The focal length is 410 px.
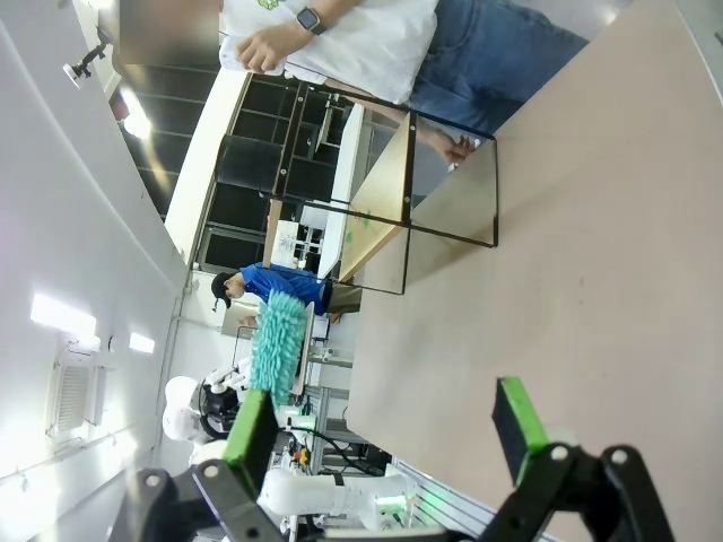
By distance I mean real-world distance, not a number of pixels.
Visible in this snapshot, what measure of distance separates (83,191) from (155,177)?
2779 mm

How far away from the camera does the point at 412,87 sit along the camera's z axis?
77.5 cm

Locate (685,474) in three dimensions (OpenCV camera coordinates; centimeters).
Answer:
(26.0, 15.7, 22.5)

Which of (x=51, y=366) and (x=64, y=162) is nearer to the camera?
(x=64, y=162)

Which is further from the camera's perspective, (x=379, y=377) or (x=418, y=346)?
(x=379, y=377)

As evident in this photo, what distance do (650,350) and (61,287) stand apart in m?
2.97

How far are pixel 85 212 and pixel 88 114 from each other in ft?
2.35

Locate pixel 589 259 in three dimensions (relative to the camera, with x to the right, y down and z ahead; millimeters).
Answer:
(251, -23, 402)

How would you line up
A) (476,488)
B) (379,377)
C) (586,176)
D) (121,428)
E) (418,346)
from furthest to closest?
(121,428) > (379,377) > (418,346) > (476,488) > (586,176)

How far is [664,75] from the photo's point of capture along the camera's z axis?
11.65 inches

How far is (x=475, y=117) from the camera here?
815 mm

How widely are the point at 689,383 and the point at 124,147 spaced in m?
3.43

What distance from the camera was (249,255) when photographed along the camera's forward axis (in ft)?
18.03

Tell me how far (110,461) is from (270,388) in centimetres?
363.3

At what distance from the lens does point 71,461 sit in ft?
7.73

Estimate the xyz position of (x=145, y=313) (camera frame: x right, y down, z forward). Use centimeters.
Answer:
(-240.9, 37.2, 406.3)

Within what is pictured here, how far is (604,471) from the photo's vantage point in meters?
0.09

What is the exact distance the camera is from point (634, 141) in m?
0.34

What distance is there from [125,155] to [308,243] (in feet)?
9.19

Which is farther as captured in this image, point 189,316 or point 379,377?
point 189,316

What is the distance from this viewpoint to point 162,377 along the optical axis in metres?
4.87

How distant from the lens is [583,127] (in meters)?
0.43

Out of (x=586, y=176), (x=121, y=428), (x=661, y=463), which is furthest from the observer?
(x=121, y=428)
